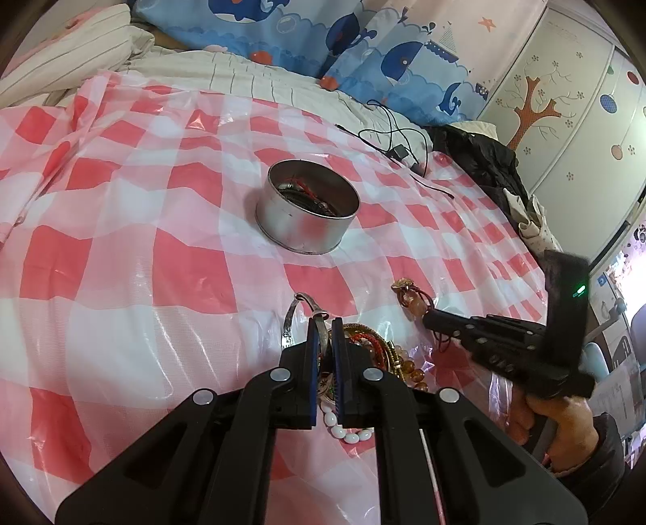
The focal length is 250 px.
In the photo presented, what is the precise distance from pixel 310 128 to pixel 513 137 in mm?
1485

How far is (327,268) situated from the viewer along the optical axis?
0.235 m

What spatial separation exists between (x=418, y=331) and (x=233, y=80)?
677 millimetres

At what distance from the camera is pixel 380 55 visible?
66.1cm

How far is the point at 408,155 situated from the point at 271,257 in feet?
2.228

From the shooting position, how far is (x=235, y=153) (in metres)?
0.292

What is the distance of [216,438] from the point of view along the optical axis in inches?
2.24

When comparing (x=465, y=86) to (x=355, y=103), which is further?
(x=465, y=86)

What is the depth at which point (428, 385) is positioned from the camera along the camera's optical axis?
183mm

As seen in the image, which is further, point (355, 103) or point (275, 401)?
point (355, 103)

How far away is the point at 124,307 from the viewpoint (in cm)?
10.3

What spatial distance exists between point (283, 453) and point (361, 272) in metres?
0.174

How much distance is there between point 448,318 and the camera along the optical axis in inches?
8.12

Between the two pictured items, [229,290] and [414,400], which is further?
[229,290]

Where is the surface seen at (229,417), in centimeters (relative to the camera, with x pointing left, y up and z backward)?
(2.9, -4.9, -6.4)

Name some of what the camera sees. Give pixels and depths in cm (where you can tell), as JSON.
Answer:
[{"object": "checked plastic sheet", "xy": [161, 263], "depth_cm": 12.7}, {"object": "silver bangle", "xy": [291, 318]}, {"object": "pendant", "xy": [410, 297], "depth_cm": 23.7}, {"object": "white bead strand", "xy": [343, 432]}, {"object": "round metal tin", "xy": [306, 210]}]

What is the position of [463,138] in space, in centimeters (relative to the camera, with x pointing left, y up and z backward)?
(-49.0, 43.0, -67.6)

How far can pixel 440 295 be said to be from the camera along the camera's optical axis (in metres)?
0.263
